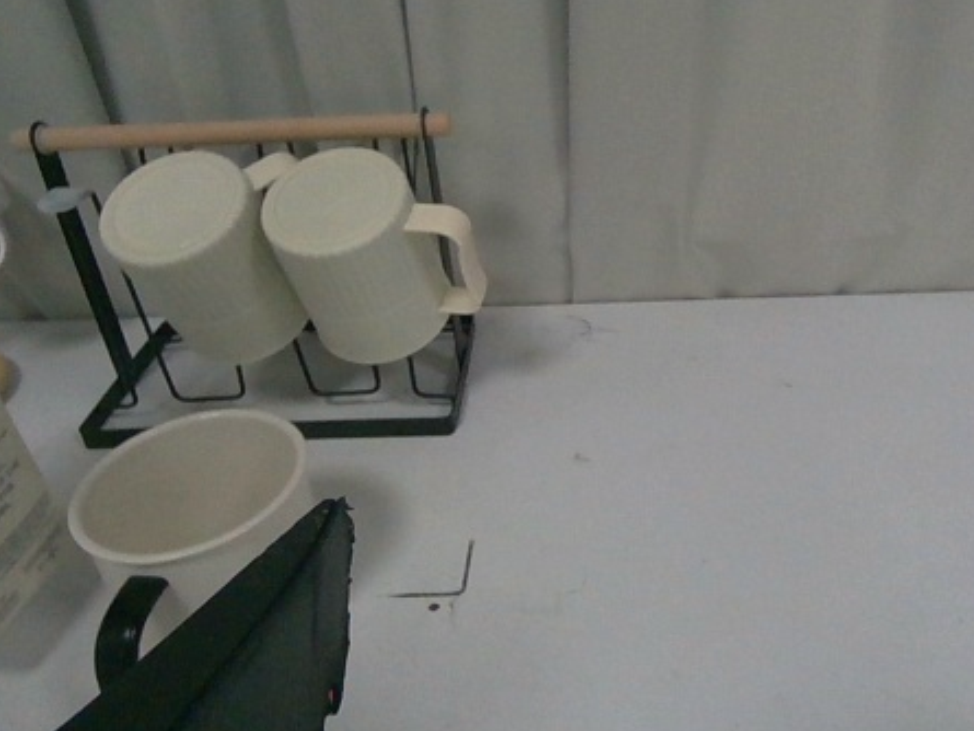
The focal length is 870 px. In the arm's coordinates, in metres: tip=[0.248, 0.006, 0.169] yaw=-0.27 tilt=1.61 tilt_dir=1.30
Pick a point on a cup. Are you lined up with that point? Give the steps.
Cup: pixel (187, 493)
Where the gripper would land, going straight down: below the image
Error right in the image ≈ -0.207 m
Error up in the image ≈ 0.239 m
Image right, in the arm's axes = (cos(yaw), sin(yaw)) = (cos(-0.27), sin(-0.27)) = (0.964, -0.267)
Image up, in the arm's axes = (-sin(yaw), cos(yaw)) = (0.267, 0.964)
Move = error right * image right + error up * image up = -0.207 * (0.964, -0.267) + 0.239 * (0.267, 0.964) = (-0.136, 0.286) m
New position = tip + move = (0.248, 0.006) + (-0.136, 0.286) = (0.112, 0.292) m
Distance to move = sqrt((-0.136)^2 + 0.286^2) = 0.317 m
Lined up (within 0.02 m)? 0.317 >= 0.02, so no
